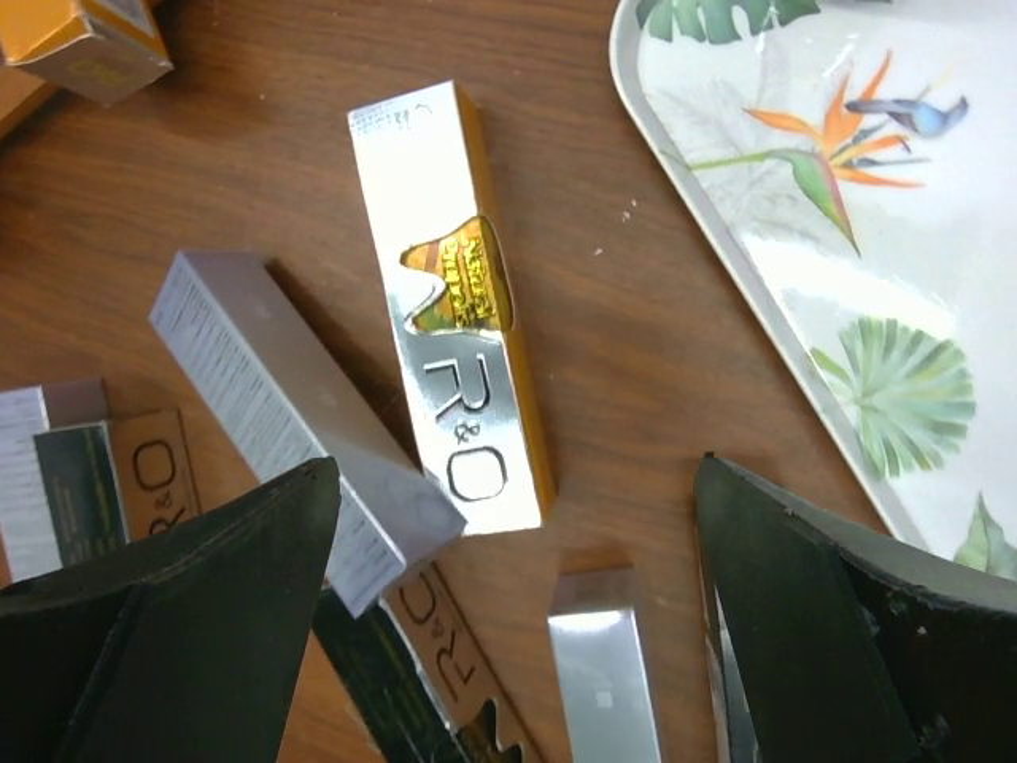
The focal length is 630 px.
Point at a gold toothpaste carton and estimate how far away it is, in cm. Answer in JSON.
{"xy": [418, 142], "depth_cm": 25.2}
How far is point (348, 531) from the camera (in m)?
0.24
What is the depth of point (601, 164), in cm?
27.9
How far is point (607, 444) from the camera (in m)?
0.29
